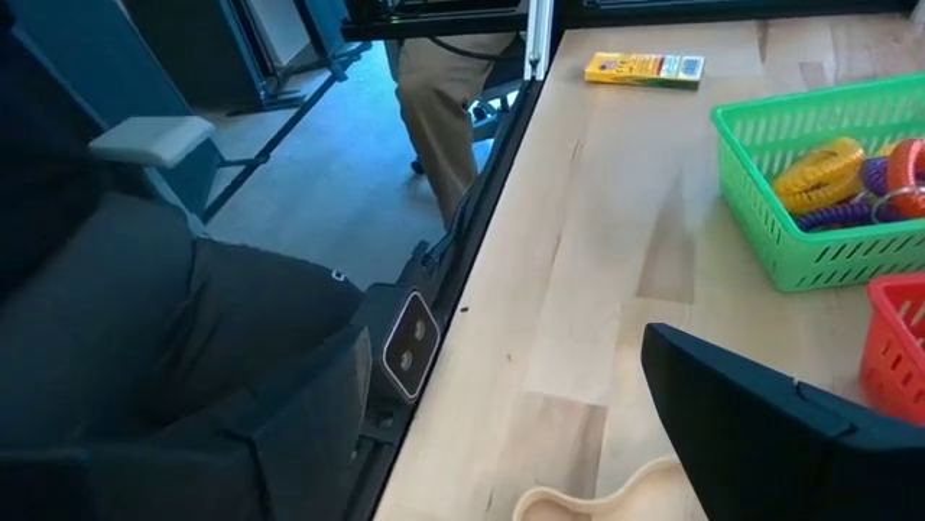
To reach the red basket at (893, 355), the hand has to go right.
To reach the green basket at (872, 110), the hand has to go right.
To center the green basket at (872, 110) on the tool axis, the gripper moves 22.5 centimetres right and 4.2 centimetres up.
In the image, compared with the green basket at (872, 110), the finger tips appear lower.
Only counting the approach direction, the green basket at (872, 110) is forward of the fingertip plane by 19.1 centimetres.
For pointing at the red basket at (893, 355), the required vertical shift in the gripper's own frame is down.
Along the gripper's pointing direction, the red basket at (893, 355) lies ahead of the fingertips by 5.9 centimetres.
